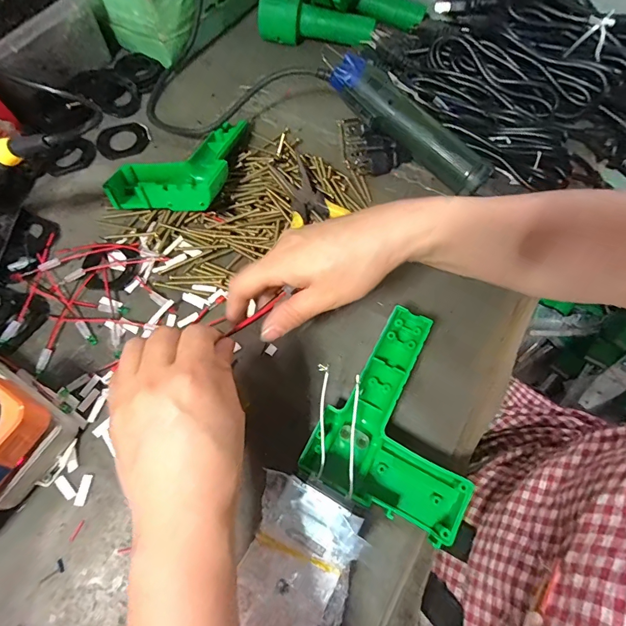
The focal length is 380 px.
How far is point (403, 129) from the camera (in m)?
0.384
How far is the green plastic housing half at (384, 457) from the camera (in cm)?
30.3
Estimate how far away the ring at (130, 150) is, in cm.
45.8
